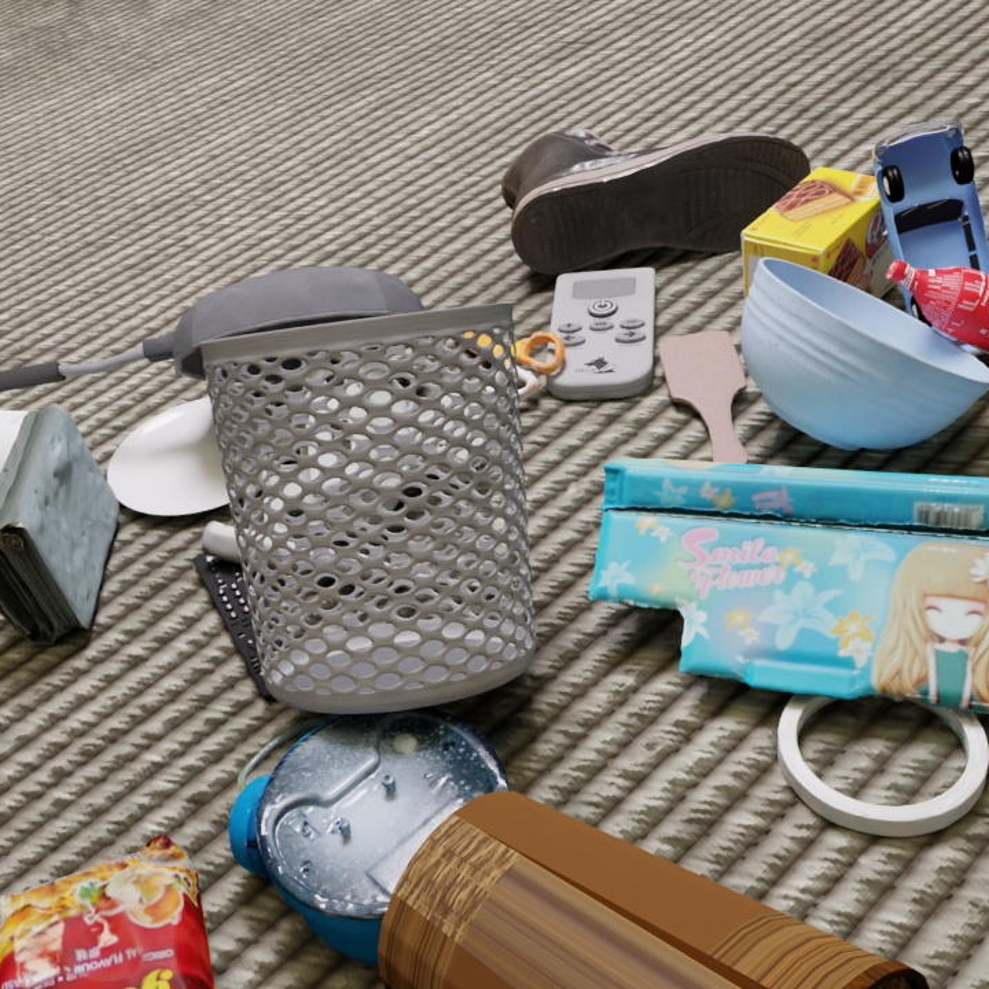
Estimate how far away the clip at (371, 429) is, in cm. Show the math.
Edges: (231, 442), (511, 442)
Physical size across the line of sight ≈ 17.9 cm
Apparent size = 511 − 231 = 280 px
Focal length ≈ 1260 px
Depth = focal length × physical size / apparent size = 1260 × 17.9 / 280 = 80.5 cm
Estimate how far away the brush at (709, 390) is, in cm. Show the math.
Edges: (696, 332), (733, 463)
Physical size across the line of sight ≈ 8.9 cm
Apparent size = √((733 − 696)² + (463 − 332)²) = 136 px
Depth = focal length × physical size / apparent size = 1260 × 8.9 / 136 = 82.5 cm
